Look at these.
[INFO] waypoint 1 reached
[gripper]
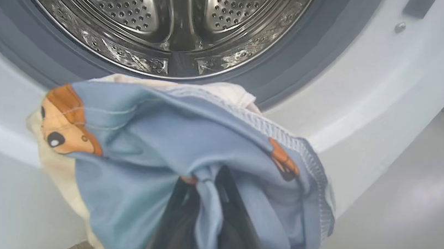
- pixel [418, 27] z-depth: 25 cm
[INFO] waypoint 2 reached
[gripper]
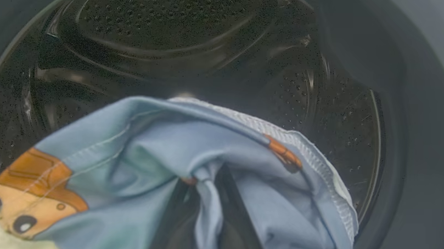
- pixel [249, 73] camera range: 47 cm
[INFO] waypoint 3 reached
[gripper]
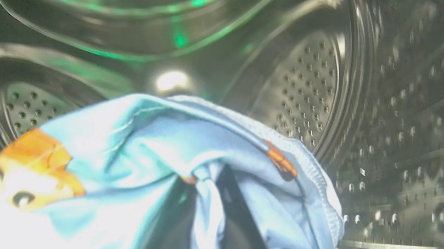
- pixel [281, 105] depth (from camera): 37 cm
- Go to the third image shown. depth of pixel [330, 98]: 38 cm
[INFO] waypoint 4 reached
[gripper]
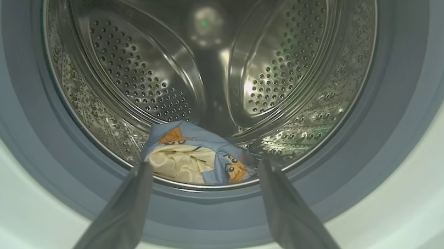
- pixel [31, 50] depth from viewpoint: 20 cm
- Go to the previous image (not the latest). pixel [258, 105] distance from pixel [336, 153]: 13 cm
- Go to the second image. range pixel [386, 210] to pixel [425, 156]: 6 cm
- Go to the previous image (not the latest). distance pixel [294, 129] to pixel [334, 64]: 10 cm
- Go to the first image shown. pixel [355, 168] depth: 34 cm
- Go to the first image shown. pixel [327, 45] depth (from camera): 25 cm
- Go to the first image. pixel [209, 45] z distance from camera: 59 cm
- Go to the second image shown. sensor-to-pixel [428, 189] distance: 17 cm
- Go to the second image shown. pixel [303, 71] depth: 48 cm
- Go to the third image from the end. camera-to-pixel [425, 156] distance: 16 cm
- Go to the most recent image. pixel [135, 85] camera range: 53 cm
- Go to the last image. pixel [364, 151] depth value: 23 cm
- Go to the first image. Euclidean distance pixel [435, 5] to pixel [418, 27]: 2 cm
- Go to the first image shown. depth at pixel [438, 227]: 72 cm
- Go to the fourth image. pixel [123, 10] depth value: 48 cm
